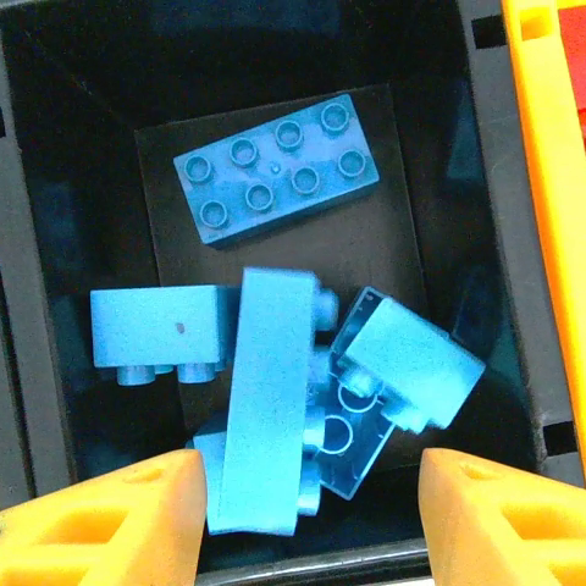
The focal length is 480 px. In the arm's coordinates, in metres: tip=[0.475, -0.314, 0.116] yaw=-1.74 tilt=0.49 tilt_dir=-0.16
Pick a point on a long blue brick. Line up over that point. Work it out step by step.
Long blue brick: pixel (261, 404)
Going straight down, the gripper lands at: (311, 433)
Offset right in the picture ≈ -0.013 m
Offset up in the picture ≈ 0.008 m
Picture right, in the arm's axes = (cos(yaw), sin(yaw)) = (cos(-1.74), sin(-1.74)) = (-0.168, -0.986)
Picture up, in the arm's axes = (-sin(yaw), cos(yaw)) = (0.986, -0.168)
Move = offset right × picture right + offset up × picture up = -0.013 × (-0.168, -0.986) + 0.008 × (0.986, -0.168) = (0.010, 0.011) m
Target = tip + move = (0.475, -0.314) + (0.010, 0.011) = (0.485, -0.303) m
Length of the move = √(0.010² + 0.011²) = 0.015 m
Lined up before the move (within 0.02 m)? 0.015 < 0.02, so yes
